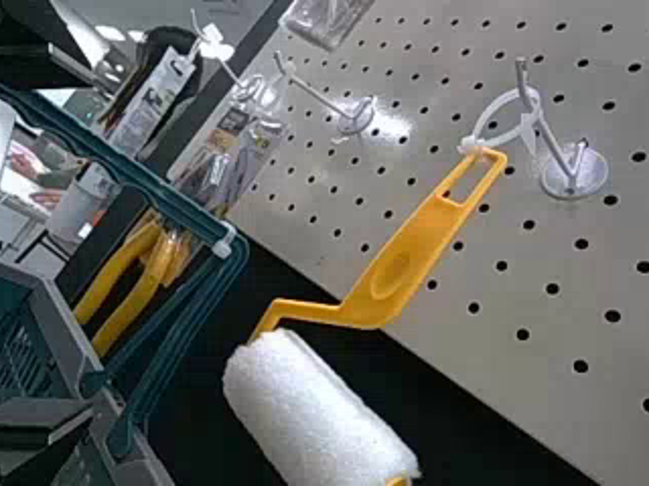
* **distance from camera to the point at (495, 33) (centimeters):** 33.8
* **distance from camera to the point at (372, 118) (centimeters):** 36.6
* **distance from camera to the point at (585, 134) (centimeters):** 26.6
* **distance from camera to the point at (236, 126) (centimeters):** 31.6
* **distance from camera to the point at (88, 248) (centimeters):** 55.1
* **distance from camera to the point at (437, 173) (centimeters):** 30.8
